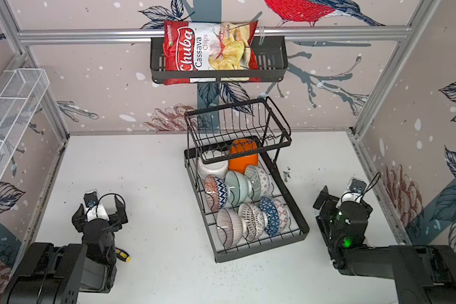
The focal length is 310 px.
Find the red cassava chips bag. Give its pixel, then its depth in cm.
(188, 46), 89.6 cm
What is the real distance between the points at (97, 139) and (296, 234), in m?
0.818
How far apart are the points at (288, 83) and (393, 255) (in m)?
0.737
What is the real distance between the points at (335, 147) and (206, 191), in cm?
56.3
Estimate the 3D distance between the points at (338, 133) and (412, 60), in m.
0.349
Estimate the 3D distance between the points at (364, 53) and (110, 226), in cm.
96.4
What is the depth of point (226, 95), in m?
1.160
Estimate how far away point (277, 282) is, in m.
0.883
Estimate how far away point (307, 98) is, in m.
1.173
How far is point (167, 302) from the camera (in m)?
0.839
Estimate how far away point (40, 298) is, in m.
0.450
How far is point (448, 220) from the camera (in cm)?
83.5
